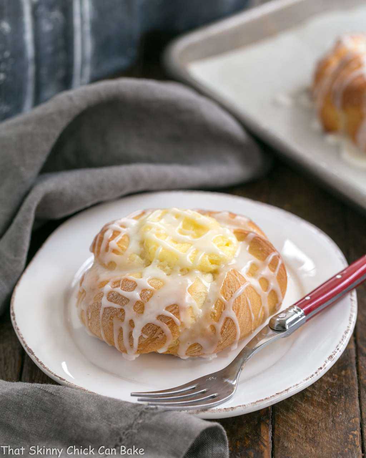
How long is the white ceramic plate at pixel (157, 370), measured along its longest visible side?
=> Somewhere around 16.5 centimeters.
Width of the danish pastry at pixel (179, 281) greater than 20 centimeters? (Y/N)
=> N.
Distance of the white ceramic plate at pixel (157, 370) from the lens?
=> Roughly 37.4 centimeters.
